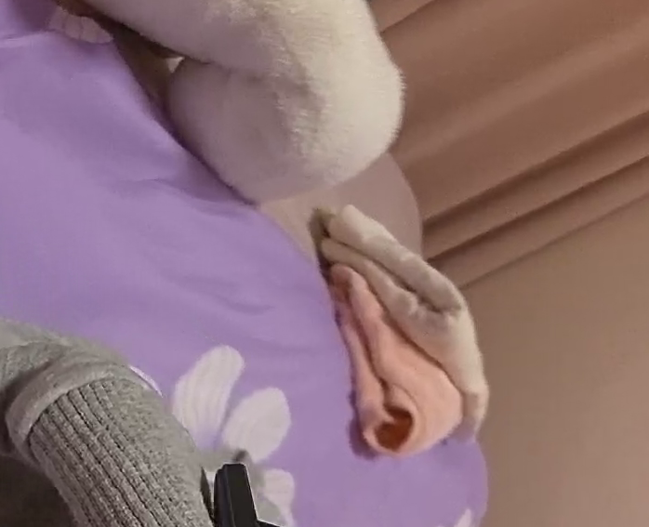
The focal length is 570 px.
As far as I can tell, pixel 199,83 is 0.38 meters from the camera.
In the depth comparison of pixel 425,235 and pixel 420,104, the closer one is pixel 420,104.
From the camera's viewpoint, the closer of pixel 422,164 and pixel 441,1 is pixel 441,1.
Straight-line distance, pixel 441,1 to pixel 199,83: 0.91 meters.
